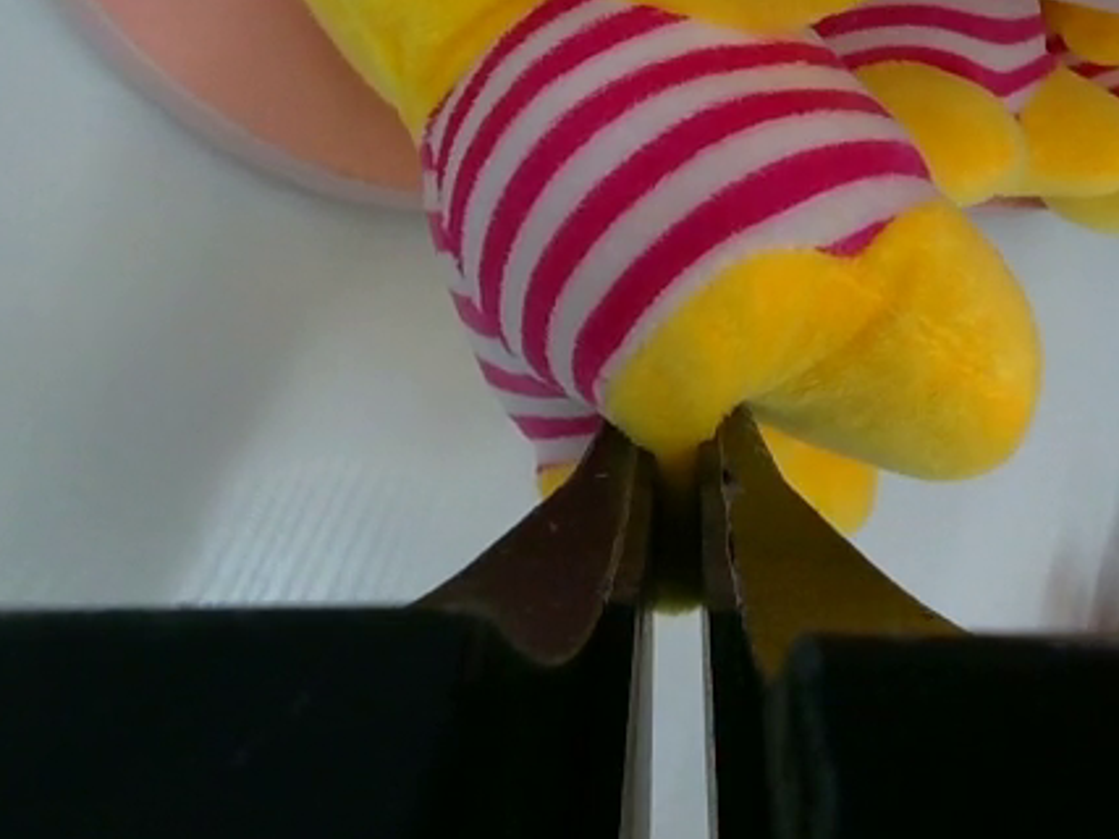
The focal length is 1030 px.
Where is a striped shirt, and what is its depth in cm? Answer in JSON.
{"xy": [625, 148], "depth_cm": 12.1}
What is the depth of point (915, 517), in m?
0.35
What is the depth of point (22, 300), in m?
0.20
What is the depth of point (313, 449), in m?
0.23
